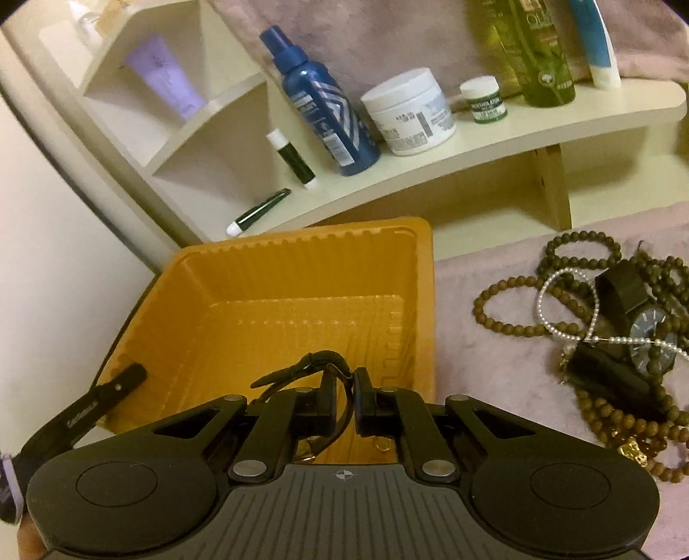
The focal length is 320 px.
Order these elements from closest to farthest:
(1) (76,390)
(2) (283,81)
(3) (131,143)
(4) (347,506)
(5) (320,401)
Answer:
(4) (347,506) → (5) (320,401) → (2) (283,81) → (3) (131,143) → (1) (76,390)

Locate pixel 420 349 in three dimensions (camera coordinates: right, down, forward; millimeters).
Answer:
(44, 28, 173)

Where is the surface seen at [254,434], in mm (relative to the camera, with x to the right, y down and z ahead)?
(-20, 31, 68)

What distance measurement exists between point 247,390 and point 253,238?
0.471 ft

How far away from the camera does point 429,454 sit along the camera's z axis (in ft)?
0.198

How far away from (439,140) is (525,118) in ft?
0.237

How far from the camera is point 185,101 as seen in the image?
0.236 metres

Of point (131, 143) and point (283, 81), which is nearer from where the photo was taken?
point (283, 81)

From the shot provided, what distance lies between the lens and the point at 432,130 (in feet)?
0.702

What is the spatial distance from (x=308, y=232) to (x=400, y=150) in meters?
0.108

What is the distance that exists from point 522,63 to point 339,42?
5.92 inches

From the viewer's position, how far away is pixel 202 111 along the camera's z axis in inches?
8.31

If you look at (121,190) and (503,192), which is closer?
(503,192)

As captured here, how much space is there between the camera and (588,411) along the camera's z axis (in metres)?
0.132

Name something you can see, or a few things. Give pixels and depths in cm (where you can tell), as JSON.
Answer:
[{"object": "dark strap", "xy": [301, 371]}, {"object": "pink cloth", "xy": [495, 379], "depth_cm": 18.5}, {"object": "green bottle", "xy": [538, 52]}, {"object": "blue spray bottle", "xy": [318, 99], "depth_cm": 22.2}, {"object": "dark watch", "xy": [646, 332]}, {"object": "white jar", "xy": [409, 112], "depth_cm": 20.5}]

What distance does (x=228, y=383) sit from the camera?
0.294 meters

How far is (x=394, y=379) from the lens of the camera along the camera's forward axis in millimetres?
225

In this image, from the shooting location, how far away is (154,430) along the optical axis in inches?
2.55
